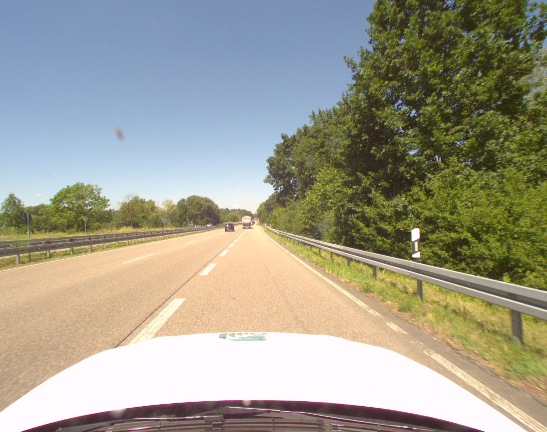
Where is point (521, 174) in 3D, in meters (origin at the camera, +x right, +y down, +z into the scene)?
(6.64, -1.10, 8.94)

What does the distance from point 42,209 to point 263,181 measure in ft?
120

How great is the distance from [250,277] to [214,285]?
4.83 ft

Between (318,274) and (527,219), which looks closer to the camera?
(527,219)

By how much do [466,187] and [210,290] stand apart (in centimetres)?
760

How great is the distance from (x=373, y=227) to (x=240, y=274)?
4848mm

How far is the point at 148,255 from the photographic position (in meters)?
14.8

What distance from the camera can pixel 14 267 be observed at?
10.8m

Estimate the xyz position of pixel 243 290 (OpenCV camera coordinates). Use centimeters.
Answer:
(-75, 173, 691)

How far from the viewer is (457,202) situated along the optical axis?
26.6 feet

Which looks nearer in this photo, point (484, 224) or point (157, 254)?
point (484, 224)

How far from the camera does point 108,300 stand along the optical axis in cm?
571

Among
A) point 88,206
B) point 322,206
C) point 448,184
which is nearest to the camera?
point 448,184

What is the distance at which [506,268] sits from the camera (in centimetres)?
742

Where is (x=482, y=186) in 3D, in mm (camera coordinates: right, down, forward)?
(5645, -799, 8921)

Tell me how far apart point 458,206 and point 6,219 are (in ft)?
240

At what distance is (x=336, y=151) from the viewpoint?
12.2 meters

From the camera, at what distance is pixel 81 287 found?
6993 mm

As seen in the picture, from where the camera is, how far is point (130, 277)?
844 centimetres

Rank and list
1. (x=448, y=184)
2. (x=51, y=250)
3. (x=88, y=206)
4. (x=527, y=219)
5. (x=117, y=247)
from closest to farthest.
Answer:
(x=527, y=219), (x=448, y=184), (x=51, y=250), (x=117, y=247), (x=88, y=206)

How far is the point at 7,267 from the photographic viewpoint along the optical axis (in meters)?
10.6

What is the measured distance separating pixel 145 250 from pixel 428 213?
1566 cm

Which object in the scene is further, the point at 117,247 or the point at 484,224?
the point at 117,247
